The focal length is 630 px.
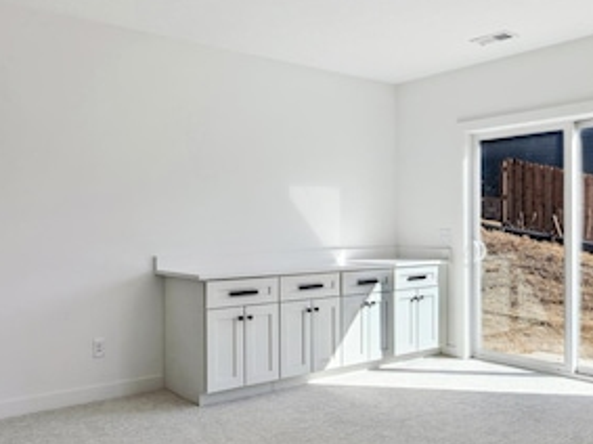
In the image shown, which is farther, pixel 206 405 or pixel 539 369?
pixel 539 369

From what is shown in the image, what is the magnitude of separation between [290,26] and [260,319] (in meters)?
2.01

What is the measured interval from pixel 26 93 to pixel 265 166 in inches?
74.8

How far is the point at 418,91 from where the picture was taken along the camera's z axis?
5845mm

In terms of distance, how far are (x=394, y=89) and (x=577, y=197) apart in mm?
2006

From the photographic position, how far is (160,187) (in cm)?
446

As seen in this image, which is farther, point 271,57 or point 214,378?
point 271,57

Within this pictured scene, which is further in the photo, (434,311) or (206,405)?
(434,311)

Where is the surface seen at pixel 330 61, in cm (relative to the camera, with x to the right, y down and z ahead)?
(27, -132, 521)

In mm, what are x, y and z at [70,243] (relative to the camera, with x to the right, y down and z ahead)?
(-1478, 145, 4033)

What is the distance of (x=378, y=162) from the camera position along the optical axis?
232 inches

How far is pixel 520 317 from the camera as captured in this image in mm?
5190

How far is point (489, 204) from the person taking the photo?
543 cm

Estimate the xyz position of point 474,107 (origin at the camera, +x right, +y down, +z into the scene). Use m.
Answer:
(1.49, -0.96, 5.38)

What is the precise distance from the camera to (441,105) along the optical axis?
5.65 meters

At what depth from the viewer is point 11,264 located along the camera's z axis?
149 inches

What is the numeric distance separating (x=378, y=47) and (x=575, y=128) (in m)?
1.60

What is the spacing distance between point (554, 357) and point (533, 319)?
325 millimetres

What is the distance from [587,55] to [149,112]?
3.17 m

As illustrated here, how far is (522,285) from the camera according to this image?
5.20m

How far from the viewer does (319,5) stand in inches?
153
